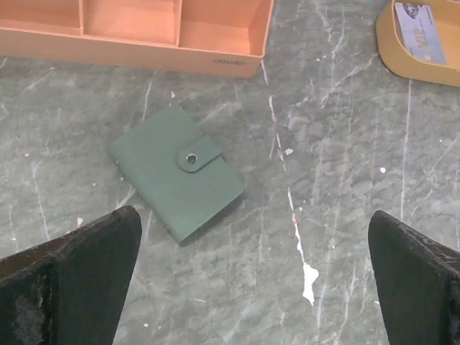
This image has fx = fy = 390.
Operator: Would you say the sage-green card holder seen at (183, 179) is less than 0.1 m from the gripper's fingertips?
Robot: nope
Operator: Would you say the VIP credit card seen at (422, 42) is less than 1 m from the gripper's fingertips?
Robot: yep
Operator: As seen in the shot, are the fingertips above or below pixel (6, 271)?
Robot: above
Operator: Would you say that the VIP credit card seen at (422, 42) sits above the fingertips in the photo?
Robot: yep
